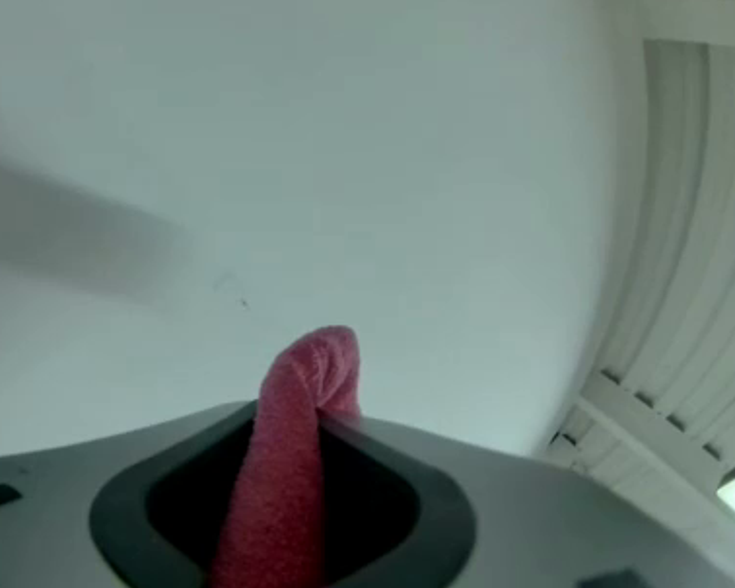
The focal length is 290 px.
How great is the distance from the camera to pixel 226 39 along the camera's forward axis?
4.38 inches

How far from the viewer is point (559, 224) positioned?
1.349 feet

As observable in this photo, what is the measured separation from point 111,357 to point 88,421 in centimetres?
6.6

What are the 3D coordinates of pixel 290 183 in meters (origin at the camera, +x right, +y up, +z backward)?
(-0.045, 0.067, -0.167)

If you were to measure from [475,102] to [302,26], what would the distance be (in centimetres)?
16.3

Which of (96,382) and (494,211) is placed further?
(494,211)

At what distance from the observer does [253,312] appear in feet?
0.63

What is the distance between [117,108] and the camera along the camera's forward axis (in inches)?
3.71

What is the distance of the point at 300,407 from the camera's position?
0.10 metres

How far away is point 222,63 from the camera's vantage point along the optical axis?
0.12 metres

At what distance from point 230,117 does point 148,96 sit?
0.151ft

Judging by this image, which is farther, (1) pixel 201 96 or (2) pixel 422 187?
(2) pixel 422 187

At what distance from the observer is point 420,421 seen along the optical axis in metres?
0.37

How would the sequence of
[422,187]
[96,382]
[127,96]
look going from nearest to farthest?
[127,96] < [96,382] < [422,187]

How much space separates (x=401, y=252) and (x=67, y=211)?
0.771ft

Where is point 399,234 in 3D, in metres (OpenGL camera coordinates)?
(0.026, 0.047, -0.236)

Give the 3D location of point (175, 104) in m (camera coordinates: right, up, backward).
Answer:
(-0.095, 0.099, -0.111)

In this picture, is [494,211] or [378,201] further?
[494,211]

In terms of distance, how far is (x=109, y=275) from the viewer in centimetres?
12.6

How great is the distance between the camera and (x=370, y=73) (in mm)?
166

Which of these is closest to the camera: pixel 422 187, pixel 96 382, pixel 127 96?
pixel 127 96

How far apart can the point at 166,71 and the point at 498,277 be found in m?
0.37

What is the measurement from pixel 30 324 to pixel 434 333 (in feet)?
1.12
